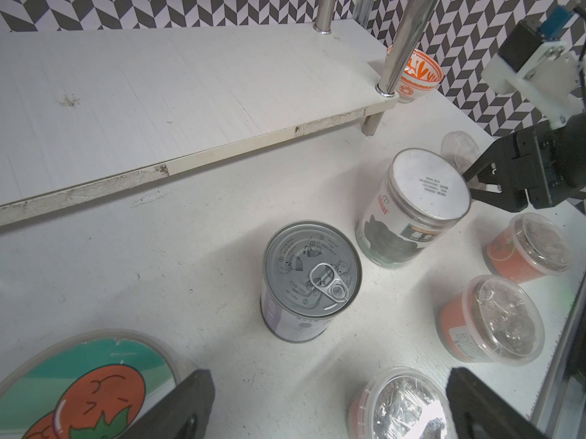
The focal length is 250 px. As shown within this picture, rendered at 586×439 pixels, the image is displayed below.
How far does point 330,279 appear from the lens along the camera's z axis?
17.6cm

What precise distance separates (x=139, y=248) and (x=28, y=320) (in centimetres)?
8.5

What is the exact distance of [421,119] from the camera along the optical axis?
18.27 inches

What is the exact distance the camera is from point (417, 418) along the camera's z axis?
15.3 cm

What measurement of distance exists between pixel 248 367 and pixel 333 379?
0.075 meters

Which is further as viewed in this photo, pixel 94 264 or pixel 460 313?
pixel 94 264

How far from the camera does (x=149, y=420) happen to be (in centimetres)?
6.8

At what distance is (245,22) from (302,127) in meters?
0.355

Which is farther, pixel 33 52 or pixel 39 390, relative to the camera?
pixel 33 52

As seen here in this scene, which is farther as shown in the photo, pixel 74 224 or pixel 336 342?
pixel 74 224

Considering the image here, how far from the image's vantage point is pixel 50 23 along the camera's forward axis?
37.8cm

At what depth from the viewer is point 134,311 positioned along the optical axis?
22.0 cm

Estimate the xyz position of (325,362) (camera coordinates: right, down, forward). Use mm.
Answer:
(31, 124, 218)

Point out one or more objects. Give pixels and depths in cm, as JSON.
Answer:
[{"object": "picture-lidded jar", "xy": [71, 383], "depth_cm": 12.2}]

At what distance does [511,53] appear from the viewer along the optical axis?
0.210 m

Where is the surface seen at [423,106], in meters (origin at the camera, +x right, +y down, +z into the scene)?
(0.271, -0.217, 0.491)

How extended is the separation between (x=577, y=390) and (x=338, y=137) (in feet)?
1.368

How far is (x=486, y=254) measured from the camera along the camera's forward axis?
1.040ft
